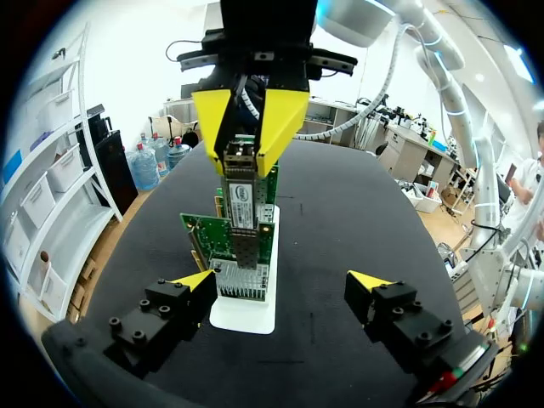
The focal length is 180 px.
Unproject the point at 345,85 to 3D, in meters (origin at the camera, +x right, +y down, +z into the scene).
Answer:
(1.045, -1.968, 2.243)

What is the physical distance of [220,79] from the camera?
83mm

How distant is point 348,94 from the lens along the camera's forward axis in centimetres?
233.3

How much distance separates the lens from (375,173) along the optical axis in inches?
20.83

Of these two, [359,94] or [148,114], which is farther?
[359,94]

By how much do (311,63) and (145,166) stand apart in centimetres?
183.2

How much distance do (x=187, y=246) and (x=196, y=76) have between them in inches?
127.48

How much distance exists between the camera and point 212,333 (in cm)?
16.7

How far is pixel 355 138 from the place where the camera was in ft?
7.89

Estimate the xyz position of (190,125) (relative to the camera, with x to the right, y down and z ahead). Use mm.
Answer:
(-1050, -966, 1746)

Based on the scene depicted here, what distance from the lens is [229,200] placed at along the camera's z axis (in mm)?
86

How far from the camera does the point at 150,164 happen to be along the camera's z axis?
4.505 ft

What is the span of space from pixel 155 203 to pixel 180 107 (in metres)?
3.01

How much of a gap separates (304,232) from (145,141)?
2.10 metres

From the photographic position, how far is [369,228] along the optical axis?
33.5cm

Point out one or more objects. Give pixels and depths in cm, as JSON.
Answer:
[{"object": "metal port", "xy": [243, 248], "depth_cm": 11.1}, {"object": "silver optical module", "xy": [240, 183], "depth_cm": 8.0}]

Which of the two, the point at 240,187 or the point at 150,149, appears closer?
the point at 240,187
